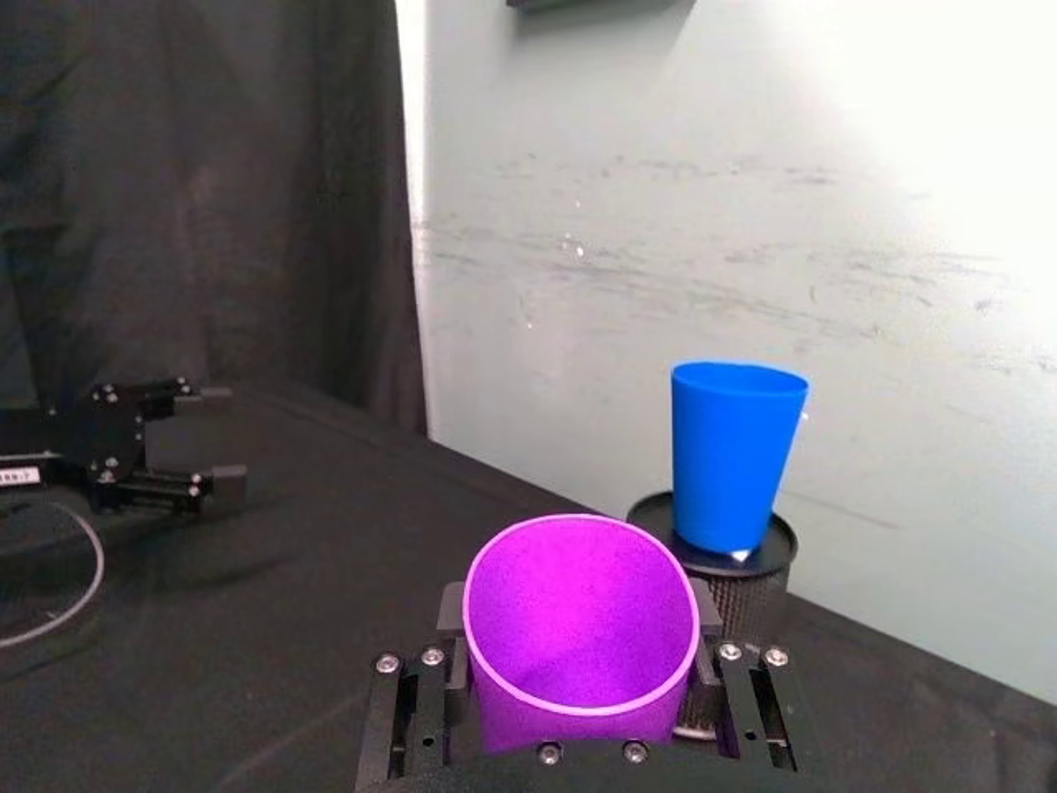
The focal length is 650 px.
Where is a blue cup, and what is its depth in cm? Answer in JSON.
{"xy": [735, 412], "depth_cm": 28.4}
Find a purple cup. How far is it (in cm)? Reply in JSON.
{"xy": [578, 603], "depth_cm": 16.9}
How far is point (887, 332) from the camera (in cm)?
61.8
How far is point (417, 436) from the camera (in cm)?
70.6
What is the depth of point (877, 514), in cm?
66.0
